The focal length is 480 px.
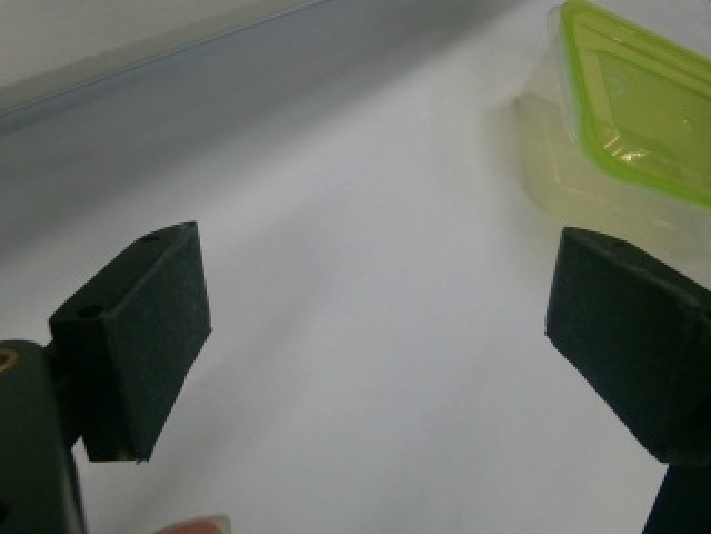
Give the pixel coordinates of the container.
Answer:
(676,123)

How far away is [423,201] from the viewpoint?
21.8cm

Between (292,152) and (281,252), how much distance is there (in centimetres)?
4.7

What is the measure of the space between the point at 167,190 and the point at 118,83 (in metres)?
0.050

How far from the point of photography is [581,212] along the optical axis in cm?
25.7

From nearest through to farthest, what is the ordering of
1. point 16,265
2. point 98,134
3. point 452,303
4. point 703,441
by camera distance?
point 703,441, point 16,265, point 98,134, point 452,303

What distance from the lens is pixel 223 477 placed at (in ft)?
0.466

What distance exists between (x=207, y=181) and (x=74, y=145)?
0.046 metres

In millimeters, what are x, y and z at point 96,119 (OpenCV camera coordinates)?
(-95, -54, 174)

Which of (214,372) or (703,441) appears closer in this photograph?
(703,441)

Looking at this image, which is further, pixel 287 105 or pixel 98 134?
pixel 287 105

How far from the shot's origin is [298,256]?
0.183 m

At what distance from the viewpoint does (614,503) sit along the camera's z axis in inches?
7.46

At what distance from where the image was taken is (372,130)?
0.736 ft

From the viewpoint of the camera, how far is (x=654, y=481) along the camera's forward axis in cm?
20.1

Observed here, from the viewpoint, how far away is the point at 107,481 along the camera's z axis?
0.429 feet

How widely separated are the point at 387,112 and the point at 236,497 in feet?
0.581

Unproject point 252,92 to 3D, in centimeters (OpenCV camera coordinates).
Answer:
(-4.5, -7.5, 20.7)
